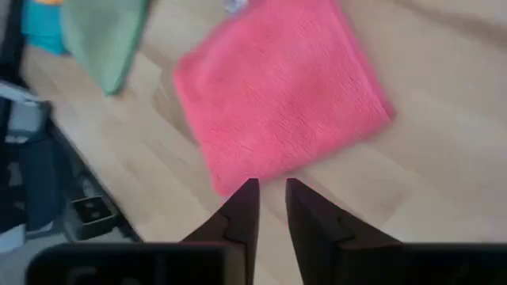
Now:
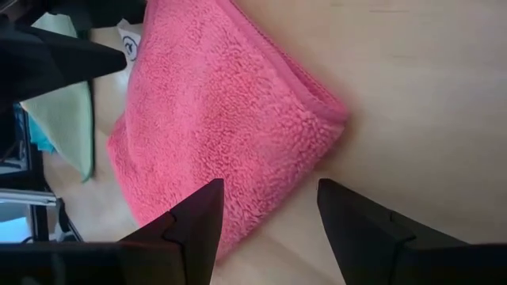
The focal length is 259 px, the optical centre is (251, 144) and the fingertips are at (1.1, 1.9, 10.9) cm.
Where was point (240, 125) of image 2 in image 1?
[325, 100]
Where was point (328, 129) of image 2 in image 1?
[386, 119]
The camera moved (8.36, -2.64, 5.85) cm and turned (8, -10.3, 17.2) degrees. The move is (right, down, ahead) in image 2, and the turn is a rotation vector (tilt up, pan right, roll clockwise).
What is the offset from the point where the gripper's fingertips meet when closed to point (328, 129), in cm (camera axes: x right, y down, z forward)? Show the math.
Same point in image 1: (386, 119)
Lens distortion: small
Without the rotation = (386, 119) rotated by (-8, 10.3, -17.2) degrees = (439, 104)
Disparity in x = 439 - 328 = 111 px
Pixels from centre = 439 - 251 = 188 px
Depth = (focal length · move right - pixels from centre · move ahead) / disparity = (259 · 8.36 - 188 · 5.85) / 111 = (2165.24 - 1099.8) / 111 = 1065.44 / 111 = 9.6 cm
Right of the camera = (x - centre x) · depth / focal length = (328 - 251) · 9.6 / 259 = 2.9 cm
Down from the camera = (y - centre y) · depth / focal length = (129 - 144) · 9.6 / 259 = -0.6 cm
From the fingertips = (right, down, depth) - fingertips = (2.9, -0.6, 9.6) - (1.1, 1.9, 10.9) = (1.8, -2.5, -1.3) cm
Between the fingers? no
